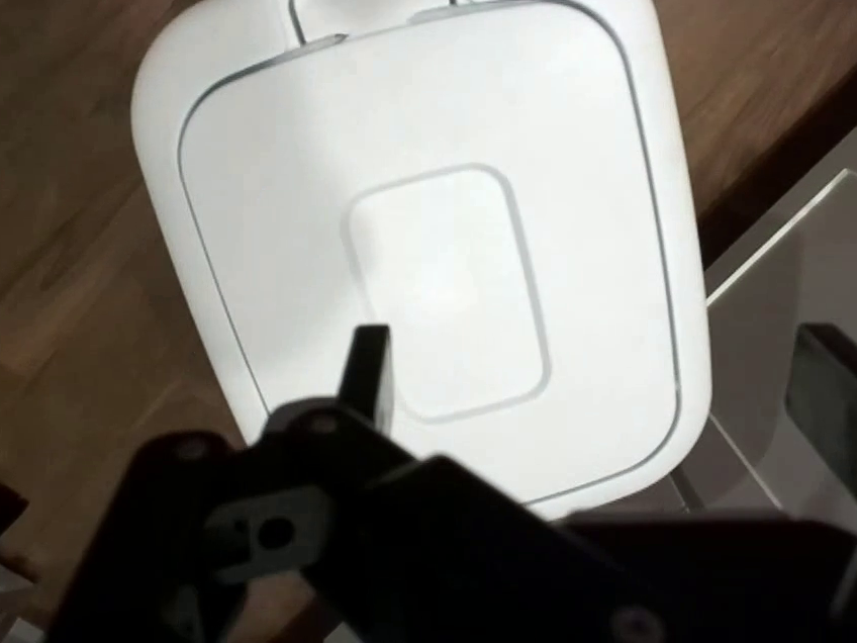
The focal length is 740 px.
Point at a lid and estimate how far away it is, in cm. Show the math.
Position in the image: (415, 164)
Endpoints: (235, 332), (652, 205)
Size in the image = sqrt((652 - 235)^2 + (332 - 205)^2) = 436 px
Physical size: about 26.5 cm
Depth = focal length * physical size / size in the image = 740 * 26.5 / 436 = 45.0 cm
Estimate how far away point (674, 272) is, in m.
0.466
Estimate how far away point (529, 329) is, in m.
0.467
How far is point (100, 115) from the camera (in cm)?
95.6
